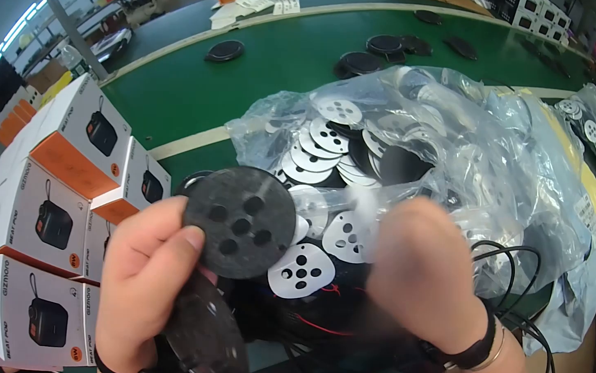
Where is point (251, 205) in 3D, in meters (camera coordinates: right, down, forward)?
(-0.024, 0.010, 0.129)

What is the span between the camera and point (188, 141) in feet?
1.321

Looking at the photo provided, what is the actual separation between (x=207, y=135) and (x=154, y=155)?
0.113 metres

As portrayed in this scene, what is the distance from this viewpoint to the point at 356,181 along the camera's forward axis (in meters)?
0.287

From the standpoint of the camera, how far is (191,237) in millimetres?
116

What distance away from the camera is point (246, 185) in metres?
0.126

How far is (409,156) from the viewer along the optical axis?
28.3 centimetres

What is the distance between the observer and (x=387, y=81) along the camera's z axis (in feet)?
1.177

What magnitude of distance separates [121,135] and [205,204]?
0.767 feet

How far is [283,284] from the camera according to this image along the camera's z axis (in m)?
0.217

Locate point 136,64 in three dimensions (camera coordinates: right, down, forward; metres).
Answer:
(-0.512, -0.397, 0.617)

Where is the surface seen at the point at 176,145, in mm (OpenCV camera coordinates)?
(-214, -73, 405)

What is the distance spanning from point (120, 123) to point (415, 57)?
1.934 feet

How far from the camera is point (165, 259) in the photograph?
9.9 cm

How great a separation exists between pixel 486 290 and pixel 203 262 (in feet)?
1.011

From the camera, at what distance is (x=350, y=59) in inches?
18.89

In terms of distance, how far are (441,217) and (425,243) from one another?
0.073 ft
